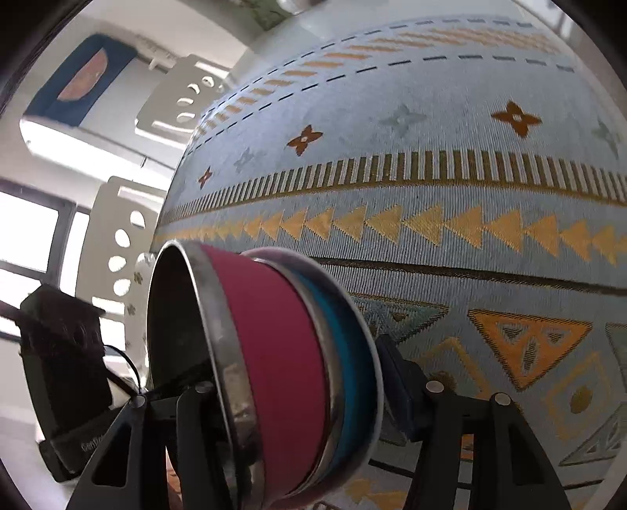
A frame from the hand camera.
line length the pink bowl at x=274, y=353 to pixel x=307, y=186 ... 0.170 metres
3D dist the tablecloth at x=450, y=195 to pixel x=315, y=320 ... 0.120 metres
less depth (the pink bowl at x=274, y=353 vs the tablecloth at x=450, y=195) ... The pink bowl
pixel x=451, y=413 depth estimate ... 0.060 metres
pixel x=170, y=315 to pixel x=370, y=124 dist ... 0.209 metres
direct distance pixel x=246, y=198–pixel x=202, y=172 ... 0.176 metres
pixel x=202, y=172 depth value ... 0.343 metres
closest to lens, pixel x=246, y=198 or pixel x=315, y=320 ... Pixel x=315, y=320
